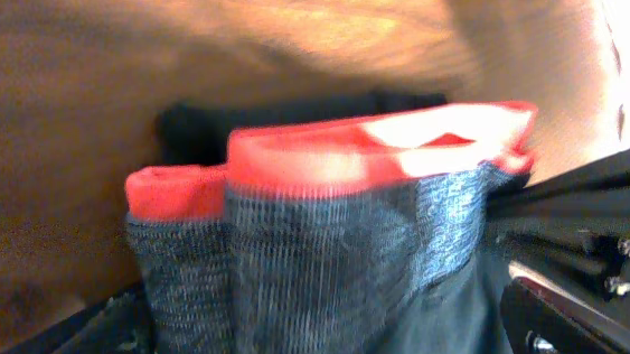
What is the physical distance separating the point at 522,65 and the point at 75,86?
257 mm

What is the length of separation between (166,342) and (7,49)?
0.252 feet

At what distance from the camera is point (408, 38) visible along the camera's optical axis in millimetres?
167

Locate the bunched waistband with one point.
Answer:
(330, 258)

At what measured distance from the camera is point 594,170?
0.512 ft

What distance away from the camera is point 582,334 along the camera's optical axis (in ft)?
0.213

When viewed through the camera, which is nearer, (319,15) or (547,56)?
(319,15)

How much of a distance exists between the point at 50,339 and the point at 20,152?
0.044 meters

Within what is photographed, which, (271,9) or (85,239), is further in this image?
(271,9)

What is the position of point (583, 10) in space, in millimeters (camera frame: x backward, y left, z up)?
(-320, -251, 155)

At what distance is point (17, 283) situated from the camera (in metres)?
0.085

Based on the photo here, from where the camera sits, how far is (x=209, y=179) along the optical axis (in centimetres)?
8.8

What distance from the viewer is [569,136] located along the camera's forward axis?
298 mm

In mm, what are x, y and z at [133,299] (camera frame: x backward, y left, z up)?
(-87, 42, -29)

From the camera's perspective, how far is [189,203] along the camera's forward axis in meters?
0.087

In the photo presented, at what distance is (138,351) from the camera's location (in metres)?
0.089

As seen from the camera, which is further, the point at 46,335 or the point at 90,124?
the point at 90,124

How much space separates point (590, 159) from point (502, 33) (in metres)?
0.196
